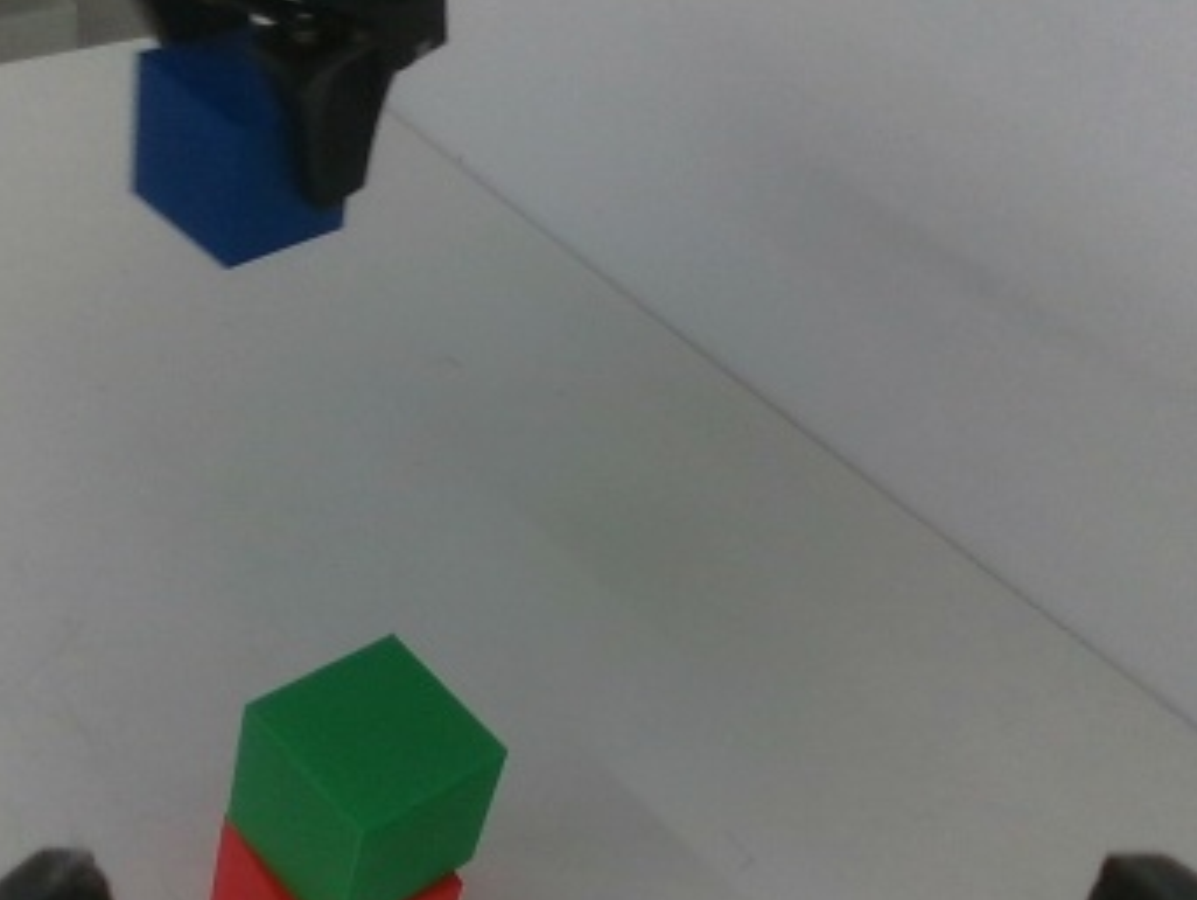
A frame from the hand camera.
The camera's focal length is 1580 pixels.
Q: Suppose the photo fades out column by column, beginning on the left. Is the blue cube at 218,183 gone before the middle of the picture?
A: yes
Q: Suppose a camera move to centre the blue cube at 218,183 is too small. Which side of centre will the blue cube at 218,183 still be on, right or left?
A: left
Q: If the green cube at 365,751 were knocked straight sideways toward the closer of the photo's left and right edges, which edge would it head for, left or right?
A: left
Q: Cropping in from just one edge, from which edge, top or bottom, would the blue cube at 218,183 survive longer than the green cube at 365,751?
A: bottom
